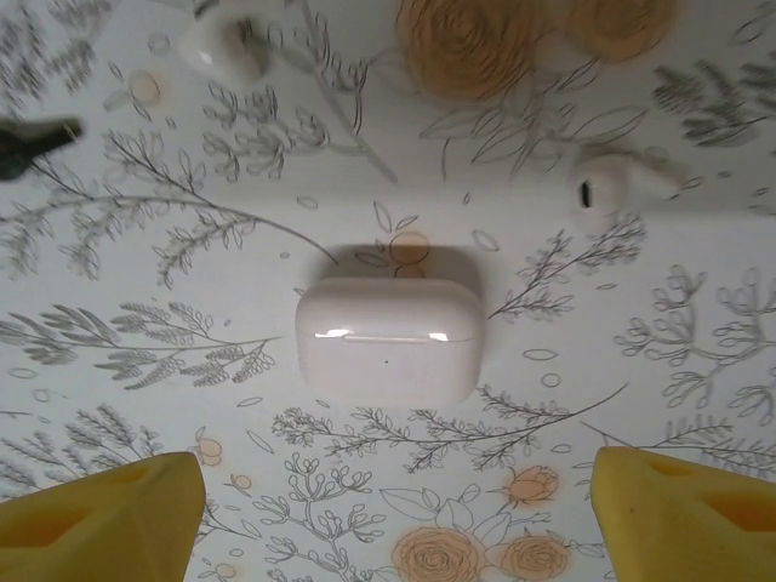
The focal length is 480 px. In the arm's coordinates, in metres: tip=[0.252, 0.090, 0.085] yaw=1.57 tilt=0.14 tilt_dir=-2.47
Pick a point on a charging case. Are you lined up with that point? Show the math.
Charging case: pixel (383, 342)
Where the gripper would land: (410, 351)
Gap right in the picture: about -0.008 m
Gap up in the picture: about 0.003 m
Picture right, in the arm's axes = (cos(yaw), sin(yaw)) = (cos(1.57), sin(1.57)) = (0.001, 1.000)
Picture up, in the arm's axes = (-sin(yaw), cos(yaw)) = (-1.000, 0.001)
Move = gap right * picture right + gap up * picture up = -0.008 * (0.001, 1.000) + 0.003 * (-1.000, 0.001) = (-0.003, -0.008) m
Goal = tip + move = (0.252, 0.090) + (-0.003, -0.008) = (0.249, 0.082) m
Length of the move = sqrt((-0.003)^2 + (-0.008)^2) = 0.009 m
Lined up (within 0.02 m)? 0.009 < 0.02, so yes
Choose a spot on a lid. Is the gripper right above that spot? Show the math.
Lid: pixel (343, 308)
Where the gripper would land: (410, 351)
Gap right in the picture: about -0.020 m
Gap up in the picture: about 0.013 m
Picture right, in the arm's axes = (cos(yaw), sin(yaw)) = (cos(1.57), sin(1.57)) = (0.001, 1.000)
Picture up, in the arm's axes = (-sin(yaw), cos(yaw)) = (-1.000, 0.001)
Move = gap right * picture right + gap up * picture up = -0.020 * (0.001, 1.000) + 0.013 * (-1.000, 0.001) = (-0.013, -0.020) m
Goal = tip + move = (0.252, 0.090) + (-0.013, -0.020) = (0.239, 0.070) m
Length of the move = sqrt((-0.013)^2 + (-0.020)^2) = 0.024 m
Lined up (within 0.02 m)? 0.024 >= 0.02, so no
